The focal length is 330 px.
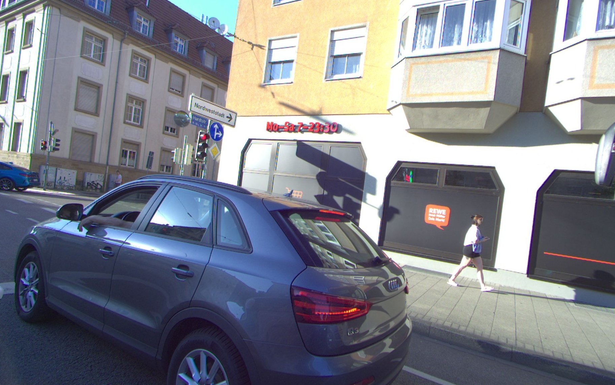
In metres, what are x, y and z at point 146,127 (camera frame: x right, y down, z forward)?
(-13.12, -5.07, 27.52)

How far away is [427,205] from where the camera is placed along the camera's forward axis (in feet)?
29.1

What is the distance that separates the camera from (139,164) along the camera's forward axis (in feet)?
89.5

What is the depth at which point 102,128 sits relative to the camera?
24.7 m

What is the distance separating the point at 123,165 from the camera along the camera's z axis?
26.5 m

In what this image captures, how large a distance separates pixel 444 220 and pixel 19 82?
28.7 metres

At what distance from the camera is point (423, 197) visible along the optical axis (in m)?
8.98

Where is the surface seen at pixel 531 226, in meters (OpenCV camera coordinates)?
(5.26, 0.76, 7.65)

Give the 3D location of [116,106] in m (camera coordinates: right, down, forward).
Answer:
(-14.34, -6.21, 25.41)

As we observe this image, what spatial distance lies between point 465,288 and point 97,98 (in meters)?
26.9

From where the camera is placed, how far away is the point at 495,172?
814 cm

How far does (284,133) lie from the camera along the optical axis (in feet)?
37.5

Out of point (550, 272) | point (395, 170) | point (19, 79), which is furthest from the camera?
point (19, 79)

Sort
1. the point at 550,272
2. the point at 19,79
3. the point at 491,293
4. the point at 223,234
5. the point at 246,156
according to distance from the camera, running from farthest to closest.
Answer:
the point at 19,79, the point at 246,156, the point at 550,272, the point at 491,293, the point at 223,234

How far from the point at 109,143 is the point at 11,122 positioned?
6.07 meters

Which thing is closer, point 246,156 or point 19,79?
point 246,156

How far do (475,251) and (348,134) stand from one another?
4961mm

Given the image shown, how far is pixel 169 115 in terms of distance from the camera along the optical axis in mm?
29285

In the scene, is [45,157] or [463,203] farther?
[45,157]

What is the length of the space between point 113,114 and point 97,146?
2.59 meters

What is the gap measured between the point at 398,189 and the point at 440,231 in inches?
62.3

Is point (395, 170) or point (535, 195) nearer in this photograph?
point (535, 195)

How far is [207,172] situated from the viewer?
3294cm
